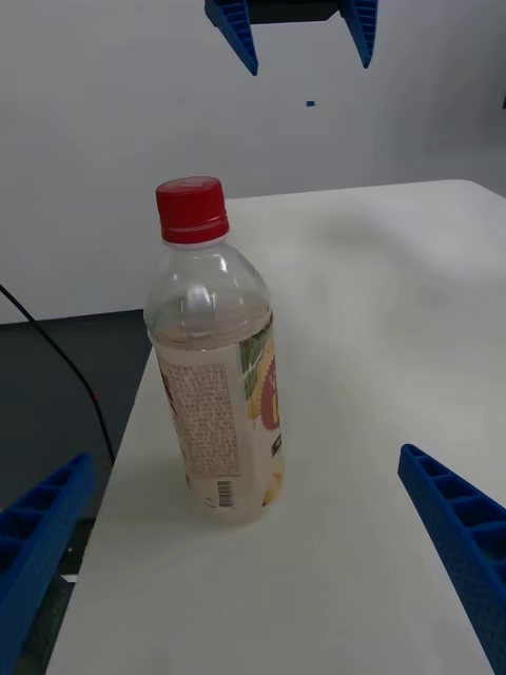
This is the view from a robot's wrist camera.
If you measured from the camera, would the spot at pixel (61, 23) or the spot at pixel (405, 322) be closer? The spot at pixel (405, 322).
If you measured from the camera, would the spot at pixel (92, 103) or the spot at pixel (284, 465) be closer? The spot at pixel (284, 465).
If you measured from the camera, would the bottle located at (216, 359) or the spot at pixel (335, 570) be closer? The bottle located at (216, 359).
If you measured from the camera, would the spot at pixel (133, 455) or the spot at pixel (464, 286) be closer? The spot at pixel (133, 455).
